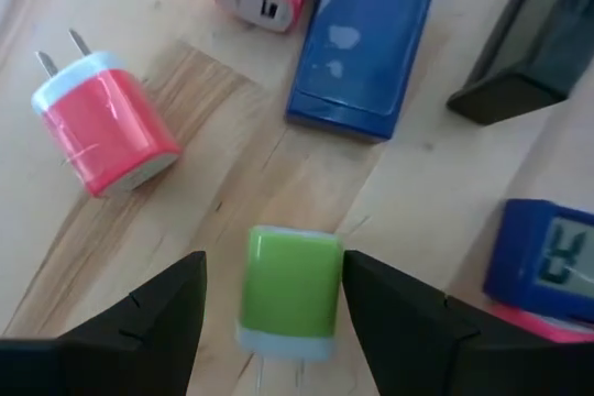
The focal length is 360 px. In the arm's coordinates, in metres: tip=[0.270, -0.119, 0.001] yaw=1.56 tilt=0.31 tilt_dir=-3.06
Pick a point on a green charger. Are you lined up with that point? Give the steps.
Green charger: at (292, 288)
Where the gripper would land: (278, 263)
Gap right in the picture ≈ 0.003 m
Gap up in the picture ≈ -0.004 m
Picture right, in the arm's axes = (cos(yaw), sin(yaw)) = (cos(1.56), sin(1.56)) = (0.011, 1.000)
Picture up, in the arm's axes = (-sin(yaw), cos(yaw)) = (-1.000, 0.011)
Move = gap right × picture right + gap up × picture up = 0.003 × (0.011, 1.000) + (-0.004) × (-1.000, 0.011) = (0.004, 0.003) m
Goal = tip + move = (0.270, -0.119) + (0.004, 0.003) = (0.274, -0.116) m
Distance to move = √(0.004² + 0.003²) = 0.005 m
Lined up (within 0.02 m)? 0.005 < 0.02, so yes
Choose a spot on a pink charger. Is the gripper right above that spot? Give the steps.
Pink charger: at (105, 122)
Where the gripper would land: (278, 263)
Gap right in the picture ≈ -0.047 m
Gap up in the picture ≈ 0.041 m
Picture right, in the arm's axes = (cos(yaw), sin(yaw)) = (cos(1.56), sin(1.56)) = (0.011, 1.000)
Picture up, in the arm's axes = (-sin(yaw), cos(yaw)) = (-1.000, 0.011)
Move = gap right × picture right + gap up × picture up = -0.047 × (0.011, 1.000) + 0.041 × (-1.000, 0.011) = (-0.042, -0.047) m
Goal = tip + move = (0.270, -0.119) + (-0.042, -0.047) = (0.228, -0.166) m
Distance to move = √((-0.042)² + (-0.047)²) = 0.063 m
Lined up (within 0.02 m)? 0.063 ≥ 0.02, so no
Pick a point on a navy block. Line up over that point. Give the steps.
Navy block: at (365, 59)
Where the gripper would land: (278, 263)
Gap right in the picture ≈ 0.025 m
Gap up in the picture ≈ 0.060 m
Picture right, in the arm's axes = (cos(yaw), sin(yaw)) = (cos(1.56), sin(1.56)) = (0.011, 1.000)
Picture up, in the arm's axes = (-sin(yaw), cos(yaw)) = (-1.000, 0.011)
Move = gap right × picture right + gap up × picture up = 0.025 × (0.011, 1.000) + 0.060 × (-1.000, 0.011) = (-0.060, 0.026) m
Goal = tip + move = (0.270, -0.119) + (-0.060, 0.026) = (0.210, -0.093) m
Distance to move = √((-0.060)² + 0.026²) = 0.065 m
Lined up already (within 0.02 m)? 0.065 ≥ 0.02, so no
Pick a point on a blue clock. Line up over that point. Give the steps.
Blue clock: at (549, 255)
Where the gripper would land: (278, 263)
Gap right in the picture ≈ 0.083 m
Gap up in the picture ≈ 0.002 m
Picture right, in the arm's axes = (cos(yaw), sin(yaw)) = (cos(1.56), sin(1.56)) = (0.011, 1.000)
Picture up, in the arm's axes = (-sin(yaw), cos(yaw)) = (-1.000, 0.011)
Move = gap right × picture right + gap up × picture up = 0.083 × (0.011, 1.000) + 0.002 × (-1.000, 0.011) = (-0.001, 0.083) m
Goal = tip + move = (0.270, -0.119) + (-0.001, 0.083) = (0.269, -0.036) m
Distance to move = √((-0.001)² + 0.083²) = 0.083 m
Lined up already (within 0.02 m)? 0.083 ≥ 0.02, so no
